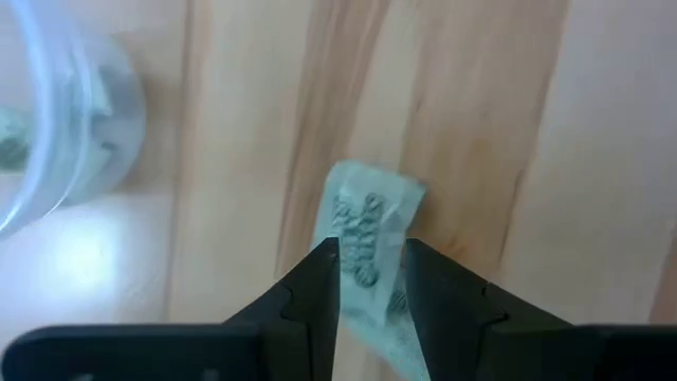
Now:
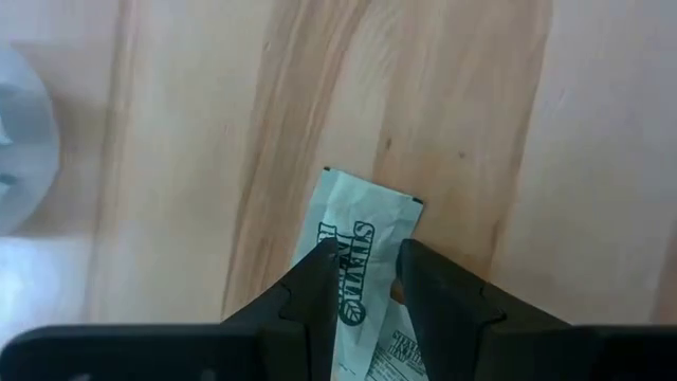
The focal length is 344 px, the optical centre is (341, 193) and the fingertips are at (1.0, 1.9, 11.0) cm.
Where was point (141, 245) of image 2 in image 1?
[212, 198]
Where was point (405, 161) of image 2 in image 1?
[433, 121]
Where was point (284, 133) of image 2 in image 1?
[327, 99]
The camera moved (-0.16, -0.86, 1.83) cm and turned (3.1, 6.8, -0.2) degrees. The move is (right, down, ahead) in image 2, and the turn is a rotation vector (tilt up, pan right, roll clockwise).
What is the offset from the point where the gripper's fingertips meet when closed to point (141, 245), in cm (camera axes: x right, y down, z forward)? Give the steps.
In image 1: (212, 198)
Lens distortion: small
With the camera's turn undone = (212, 198) rotated by (-3.1, -6.8, 0.2) degrees = (163, 217)
Shift in y = 217 - 245 = -28 px
Pixels from centre = 217 - 193 = 24 px
Depth = (focal length * move down - pixels from centre * move ahead) / shift = (344 * (-0.86) - 24 * 1.83) / (-28) = (-295.84 - 43.92) / (-28) = -339.76 / (-28) = 12.1 cm
Right of the camera = (x - centre x) * depth / focal length = (141 - 341) * 12.1 / 344 = -7.0 cm
Down from the camera = (y - centre y) * depth / focal length = (245 - 193) * 12.1 / 344 = 1.8 cm
From the fingertips = (right, down, depth) - fingertips = (-7.0, 1.8, 12.1) - (1.0, 1.9, 11.0) = (-8.0, -0.1, 1.1) cm
Between the fingers? no
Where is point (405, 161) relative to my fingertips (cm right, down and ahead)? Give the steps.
In image 1: (433, 121)
Lens distortion: small
With the camera's turn undone = (433, 121) rotated by (-3.1, -6.8, 0.2) degrees = (390, 142)
Shift in y = 142 - 161 = -19 px
Pixels from centre = 142 - 193 = -51 px
Depth = (focal length * move down - pixels from centre * move ahead) / shift = (344 * (-0.86) - (-51) * 1.83) / (-19) = (-295.84 - (-93.33)) / (-19) = -202.51 / (-19) = 10.7 cm
Right of the camera = (x - centre x) * depth / focal length = (405 - 341) * 10.7 / 344 = 2.0 cm
Down from the camera = (y - centre y) * depth / focal length = (161 - 193) * 10.7 / 344 = -1.0 cm
From the fingertips = (right, down, depth) - fingertips = (2.0, -1.0, 10.7) - (1.0, 1.9, 11.0) = (1.0, -2.9, -0.3) cm
Between the fingers? no
